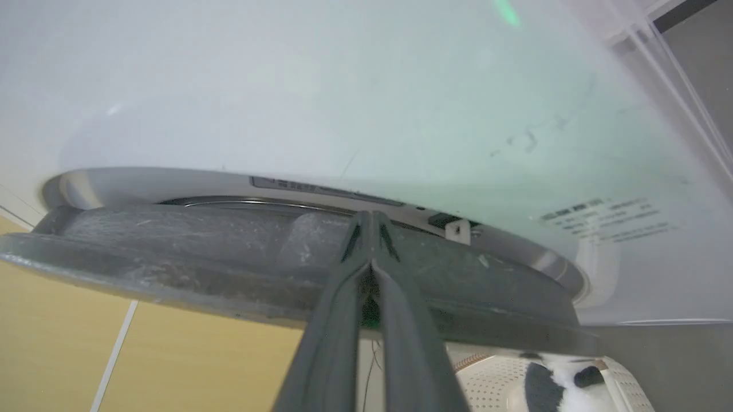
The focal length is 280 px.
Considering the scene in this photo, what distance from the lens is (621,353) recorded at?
39.1 cm

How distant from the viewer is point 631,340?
1.311 feet

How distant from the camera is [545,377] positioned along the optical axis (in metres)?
0.380

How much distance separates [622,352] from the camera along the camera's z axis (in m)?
0.392

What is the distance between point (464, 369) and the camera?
0.504m

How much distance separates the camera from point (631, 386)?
310mm
